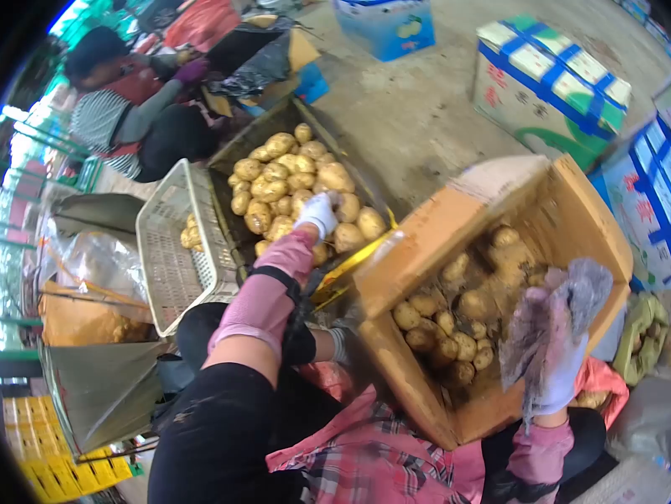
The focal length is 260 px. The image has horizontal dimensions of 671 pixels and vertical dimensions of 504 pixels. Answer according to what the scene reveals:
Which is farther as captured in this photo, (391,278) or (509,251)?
(509,251)

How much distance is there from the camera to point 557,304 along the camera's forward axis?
0.182 meters

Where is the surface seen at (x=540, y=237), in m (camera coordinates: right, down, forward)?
(0.528, -0.050, 0.514)

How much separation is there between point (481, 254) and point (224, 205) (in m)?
0.788

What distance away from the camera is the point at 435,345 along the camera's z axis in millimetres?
550

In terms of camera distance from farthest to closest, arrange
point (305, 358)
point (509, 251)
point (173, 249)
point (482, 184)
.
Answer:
point (173, 249), point (509, 251), point (305, 358), point (482, 184)

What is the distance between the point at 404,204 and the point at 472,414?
60.4 cm

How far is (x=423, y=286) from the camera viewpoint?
27.22 inches

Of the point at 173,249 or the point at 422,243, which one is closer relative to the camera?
the point at 422,243

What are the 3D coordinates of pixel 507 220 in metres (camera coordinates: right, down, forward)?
(0.499, -0.104, 0.632)

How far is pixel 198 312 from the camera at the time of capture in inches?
14.89

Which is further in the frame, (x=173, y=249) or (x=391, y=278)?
(x=173, y=249)

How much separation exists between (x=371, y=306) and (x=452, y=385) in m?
0.350

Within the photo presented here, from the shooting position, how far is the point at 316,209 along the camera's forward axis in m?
0.531

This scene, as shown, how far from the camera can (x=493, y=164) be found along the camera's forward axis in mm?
400

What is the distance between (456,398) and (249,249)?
0.694 m

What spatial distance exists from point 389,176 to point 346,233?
0.985 ft

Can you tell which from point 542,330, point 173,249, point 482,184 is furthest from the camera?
point 173,249

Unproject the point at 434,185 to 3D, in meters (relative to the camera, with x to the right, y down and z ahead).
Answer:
(0.303, -0.213, 0.746)

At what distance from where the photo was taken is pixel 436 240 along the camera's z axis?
38.0 cm

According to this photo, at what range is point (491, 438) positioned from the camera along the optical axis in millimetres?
285

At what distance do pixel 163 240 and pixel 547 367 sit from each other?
1.217 metres

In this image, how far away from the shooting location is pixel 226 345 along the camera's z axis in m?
0.241
